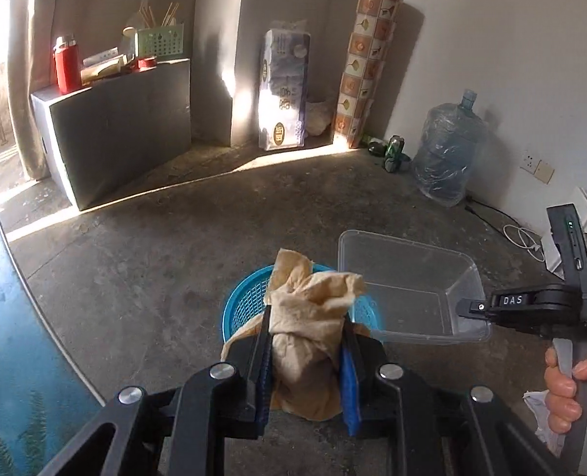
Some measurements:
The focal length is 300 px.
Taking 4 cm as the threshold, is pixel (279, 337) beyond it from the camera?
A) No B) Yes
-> B) Yes
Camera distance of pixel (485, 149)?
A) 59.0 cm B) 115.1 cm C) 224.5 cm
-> B) 115.1 cm
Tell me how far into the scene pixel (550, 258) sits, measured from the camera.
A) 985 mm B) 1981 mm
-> A) 985 mm
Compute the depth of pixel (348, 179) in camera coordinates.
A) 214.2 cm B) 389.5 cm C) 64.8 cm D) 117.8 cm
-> D) 117.8 cm
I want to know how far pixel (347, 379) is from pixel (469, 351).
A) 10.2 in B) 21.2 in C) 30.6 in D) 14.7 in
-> C) 30.6 in
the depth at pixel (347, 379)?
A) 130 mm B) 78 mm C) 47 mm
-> B) 78 mm
